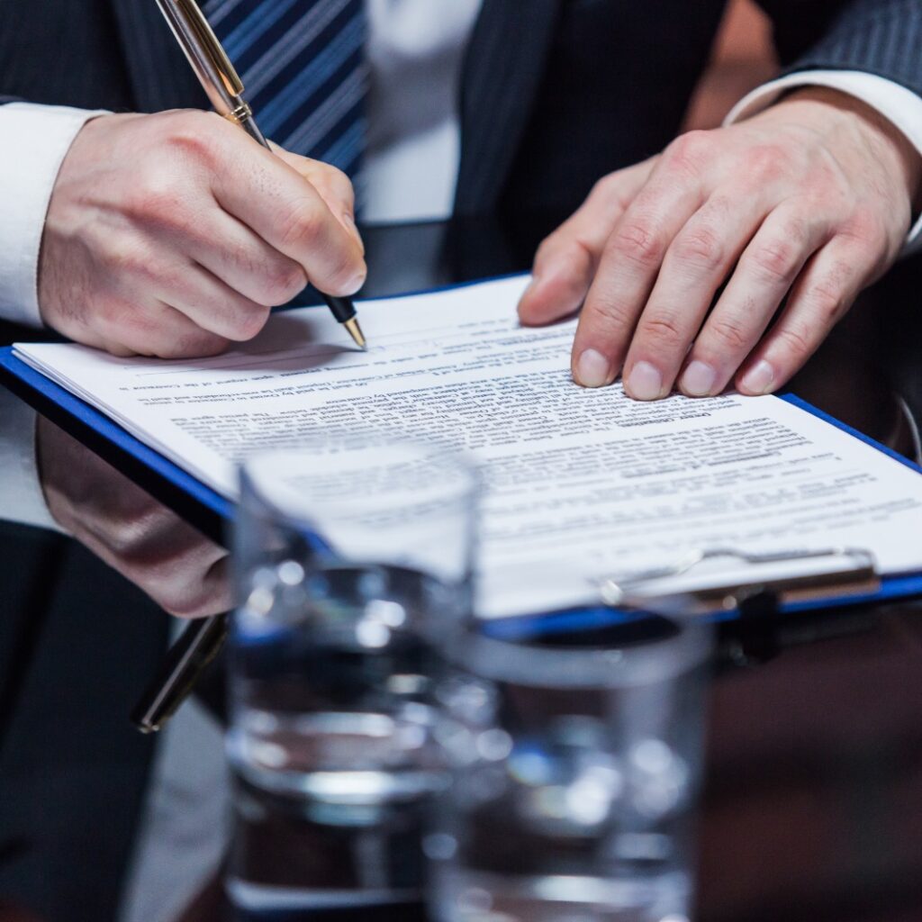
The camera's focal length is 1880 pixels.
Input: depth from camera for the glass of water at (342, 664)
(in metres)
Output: 0.502 m.
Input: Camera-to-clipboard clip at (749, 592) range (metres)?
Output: 0.567 m.
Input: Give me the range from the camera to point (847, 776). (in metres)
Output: 0.510 m.
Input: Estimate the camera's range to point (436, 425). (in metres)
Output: 0.702 m.
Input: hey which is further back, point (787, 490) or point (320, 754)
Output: Point (787, 490).
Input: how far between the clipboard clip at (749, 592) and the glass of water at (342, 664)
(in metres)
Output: 0.136 m.
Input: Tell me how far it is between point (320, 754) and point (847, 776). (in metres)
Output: 0.143 m.
